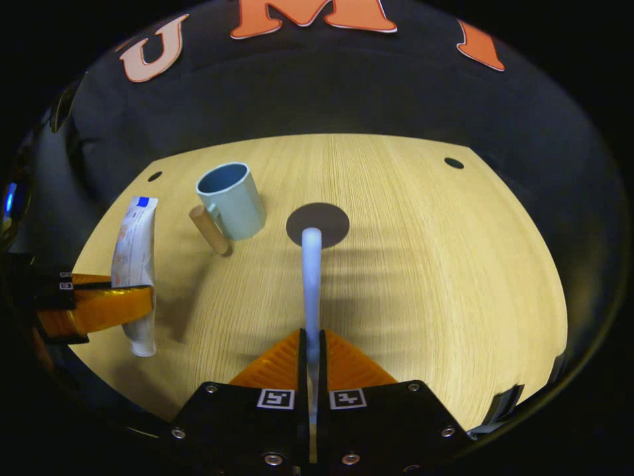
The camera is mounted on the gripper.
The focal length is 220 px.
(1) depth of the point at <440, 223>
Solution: The camera is separated from the point at <440, 223> by 28.0 cm.
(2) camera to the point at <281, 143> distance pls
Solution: Along the camera's viewing axis, the point at <281, 143> is 49.7 cm out.
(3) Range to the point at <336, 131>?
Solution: The estimated depth of the point at <336, 131> from the camera is 51.5 cm.
